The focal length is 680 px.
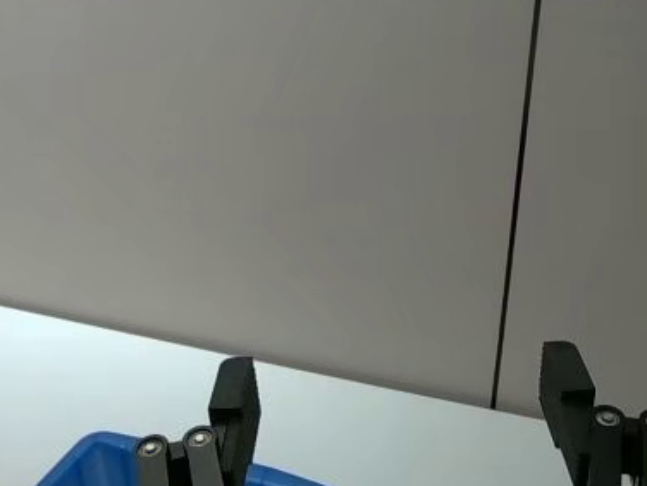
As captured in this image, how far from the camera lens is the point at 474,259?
1.733 feet

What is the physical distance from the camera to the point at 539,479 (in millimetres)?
504

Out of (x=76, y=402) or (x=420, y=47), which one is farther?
(x=76, y=402)

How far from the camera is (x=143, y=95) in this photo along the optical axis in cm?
57.1

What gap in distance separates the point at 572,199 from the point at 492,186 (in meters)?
0.058

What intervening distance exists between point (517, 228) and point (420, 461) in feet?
0.631

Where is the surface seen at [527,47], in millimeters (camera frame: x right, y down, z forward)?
(139, -134, 446)

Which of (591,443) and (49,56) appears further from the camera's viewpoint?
(49,56)

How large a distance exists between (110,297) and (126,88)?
0.700 feet

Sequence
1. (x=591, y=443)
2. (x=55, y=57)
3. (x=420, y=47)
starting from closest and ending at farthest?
(x=591, y=443) < (x=420, y=47) < (x=55, y=57)

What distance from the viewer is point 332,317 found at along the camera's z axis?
60.0cm

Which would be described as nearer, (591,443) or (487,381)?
(591,443)

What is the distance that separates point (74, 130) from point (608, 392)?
1.654 feet

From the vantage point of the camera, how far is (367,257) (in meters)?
0.562

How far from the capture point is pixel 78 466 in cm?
44.4

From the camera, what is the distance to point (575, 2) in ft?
1.385

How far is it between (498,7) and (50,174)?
0.428 m

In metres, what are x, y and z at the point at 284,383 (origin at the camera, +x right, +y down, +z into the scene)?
(-0.033, 0.122, 0.606)

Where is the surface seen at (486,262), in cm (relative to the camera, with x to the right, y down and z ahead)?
(12.8, 1.5, 52.5)

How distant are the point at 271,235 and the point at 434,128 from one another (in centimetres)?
17.5

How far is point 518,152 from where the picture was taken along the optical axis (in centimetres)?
48.0

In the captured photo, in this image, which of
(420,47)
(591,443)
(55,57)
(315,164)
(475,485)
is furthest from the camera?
(55,57)

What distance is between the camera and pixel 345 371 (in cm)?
62.0
